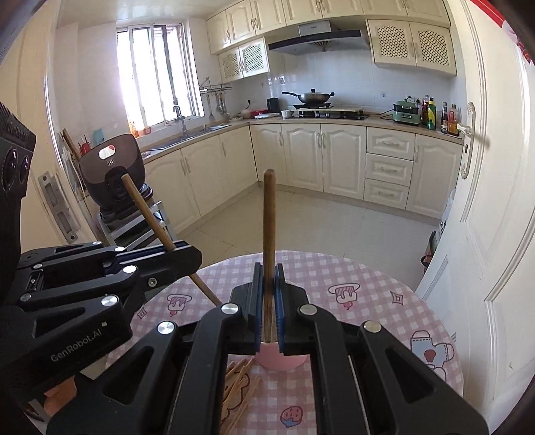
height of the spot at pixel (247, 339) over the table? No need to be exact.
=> approx. 215 mm
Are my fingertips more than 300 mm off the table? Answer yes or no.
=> no
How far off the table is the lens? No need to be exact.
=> approx. 288 mm
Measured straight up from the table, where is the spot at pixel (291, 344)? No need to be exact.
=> approx. 212 mm
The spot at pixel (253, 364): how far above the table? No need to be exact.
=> approx. 0 mm
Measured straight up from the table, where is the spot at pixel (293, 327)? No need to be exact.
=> approx. 212 mm
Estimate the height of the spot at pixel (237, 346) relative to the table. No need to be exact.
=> approx. 214 mm
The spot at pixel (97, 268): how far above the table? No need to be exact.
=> approx. 227 mm
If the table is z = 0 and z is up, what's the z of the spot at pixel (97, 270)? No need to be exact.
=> approx. 226 mm
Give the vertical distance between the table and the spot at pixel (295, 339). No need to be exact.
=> approx. 213 mm
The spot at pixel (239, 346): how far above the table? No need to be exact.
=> approx. 214 mm
